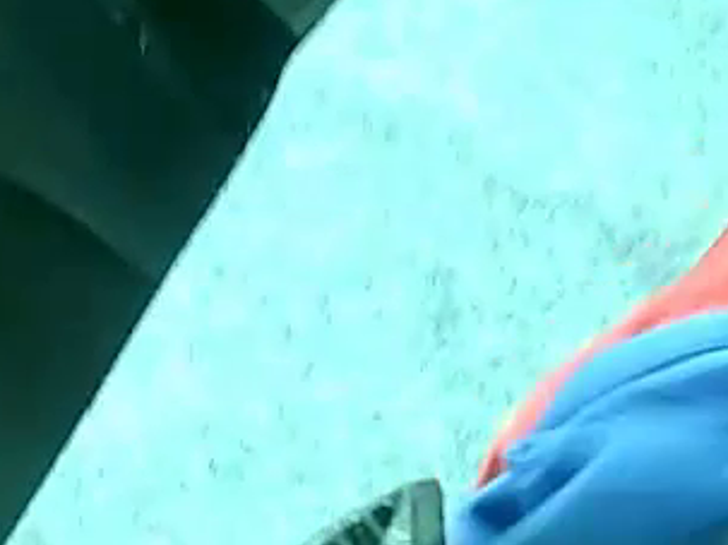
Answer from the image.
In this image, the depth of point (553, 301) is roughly 32 cm.
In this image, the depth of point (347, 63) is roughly 38 cm.
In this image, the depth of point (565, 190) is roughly 32 cm.
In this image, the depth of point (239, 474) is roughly 35 cm.
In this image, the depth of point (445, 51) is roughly 36 cm.
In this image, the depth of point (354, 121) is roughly 37 cm.
